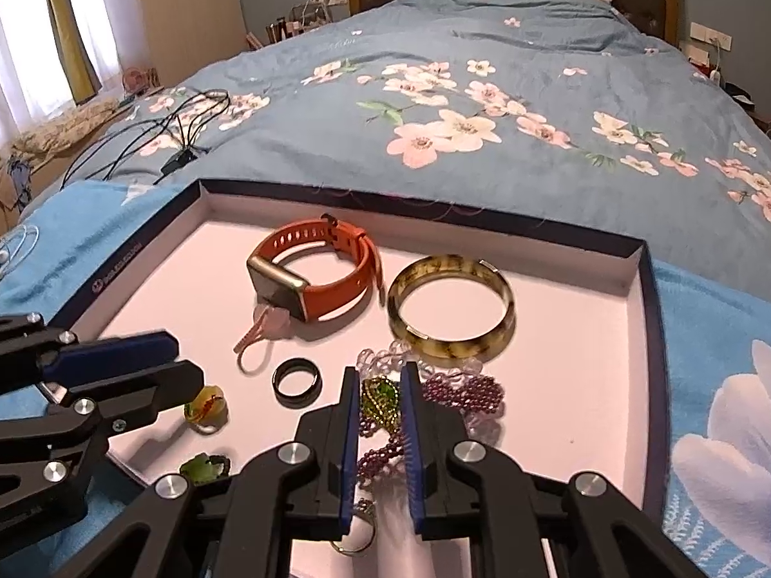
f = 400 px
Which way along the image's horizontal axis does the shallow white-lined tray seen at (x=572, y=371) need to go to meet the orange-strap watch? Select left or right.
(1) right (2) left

(2)

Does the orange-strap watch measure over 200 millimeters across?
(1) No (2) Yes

(1)

